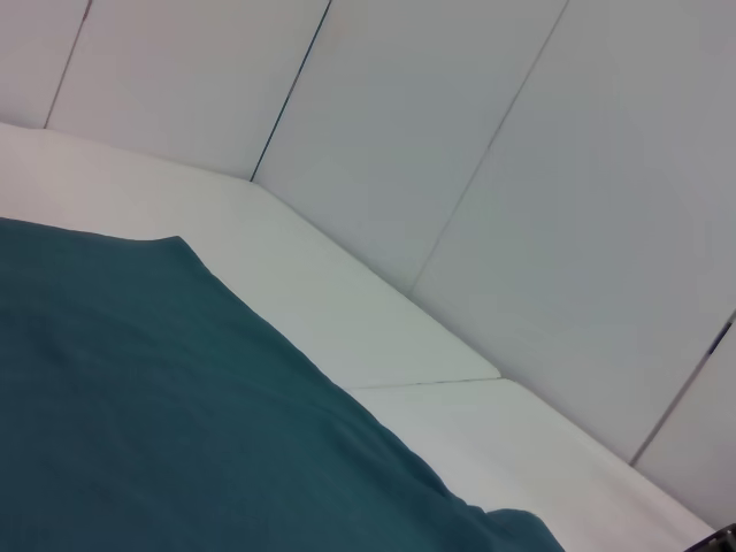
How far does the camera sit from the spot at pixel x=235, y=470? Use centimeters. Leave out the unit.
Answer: 45.2
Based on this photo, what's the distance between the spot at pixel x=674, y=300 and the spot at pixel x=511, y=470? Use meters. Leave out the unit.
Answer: 0.309
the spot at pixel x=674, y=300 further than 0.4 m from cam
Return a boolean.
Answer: true
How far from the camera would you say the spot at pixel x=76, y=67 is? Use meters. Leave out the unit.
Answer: 0.909
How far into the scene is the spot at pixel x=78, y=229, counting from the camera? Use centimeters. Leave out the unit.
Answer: 68.7
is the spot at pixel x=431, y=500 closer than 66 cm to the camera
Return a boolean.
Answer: true
